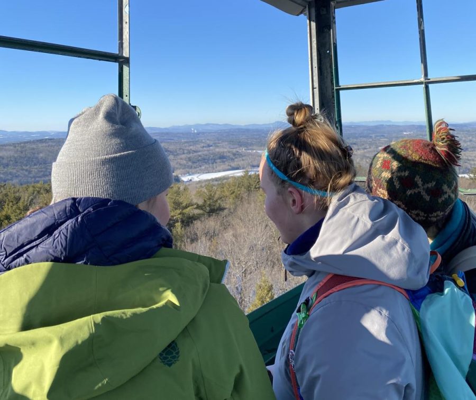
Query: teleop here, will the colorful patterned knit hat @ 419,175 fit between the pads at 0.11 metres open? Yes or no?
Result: No
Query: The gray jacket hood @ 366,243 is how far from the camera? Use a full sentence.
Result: The distance from the camera to the gray jacket hood @ 366,243 is 1.13 metres.
